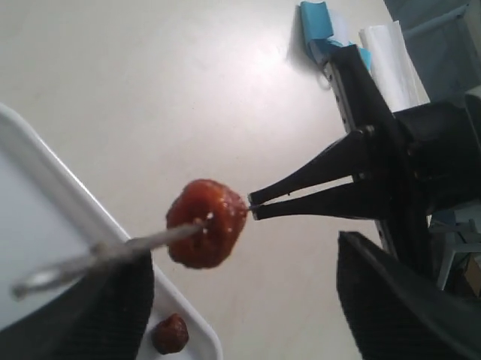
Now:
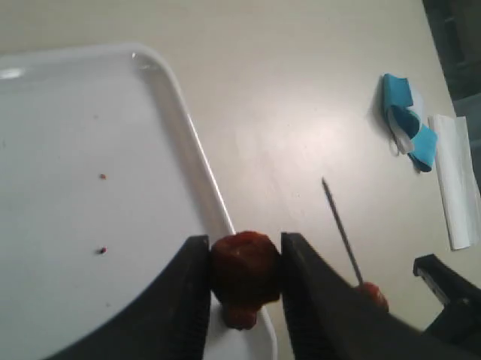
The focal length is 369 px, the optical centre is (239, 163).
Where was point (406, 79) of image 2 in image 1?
[323, 4]
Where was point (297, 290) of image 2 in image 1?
on the gripper
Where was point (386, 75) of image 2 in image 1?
[303, 4]
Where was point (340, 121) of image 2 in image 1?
[256, 77]
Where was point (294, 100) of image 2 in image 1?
[195, 74]
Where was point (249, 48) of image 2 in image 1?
[123, 34]
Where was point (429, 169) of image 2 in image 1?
hidden
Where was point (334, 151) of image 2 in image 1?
[255, 113]
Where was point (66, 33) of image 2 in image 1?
out of view
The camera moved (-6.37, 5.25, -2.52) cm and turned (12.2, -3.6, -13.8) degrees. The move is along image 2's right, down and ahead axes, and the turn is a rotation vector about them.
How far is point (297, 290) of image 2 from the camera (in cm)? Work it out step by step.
Same point in image 1: it moves with the camera, so can't triangulate
Depth by eye ≈ 9.2 cm
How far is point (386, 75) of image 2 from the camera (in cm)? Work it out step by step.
Same point in image 1: (303, 4)
Lens distortion: small
With the camera's turn undone = (303, 4) rotated by (-12.2, 3.6, 13.8) degrees = (348, 109)
Disparity in x = 348 - 386 = -38 px
Pixels from centre = 348 - 239 = 109 px
Depth = (focal length × move right - pixels from centre × move ahead) / disparity = (369 × (-6.37) - 109 × (-2.52)) / (-38) = (-2350.53 - (-274.68)) / (-38) = -2075.85 / (-38) = 54.6 cm
